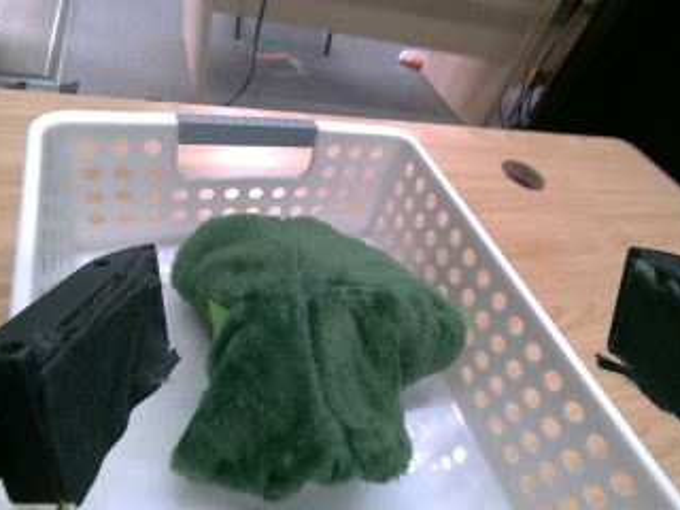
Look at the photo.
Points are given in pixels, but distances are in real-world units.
| d(pixel x=385, y=94, pixel x=253, y=372) | 2018 millimetres |
| the white basket @ x=538, y=368 depth value | 213 millimetres |
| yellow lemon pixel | not in this picture |
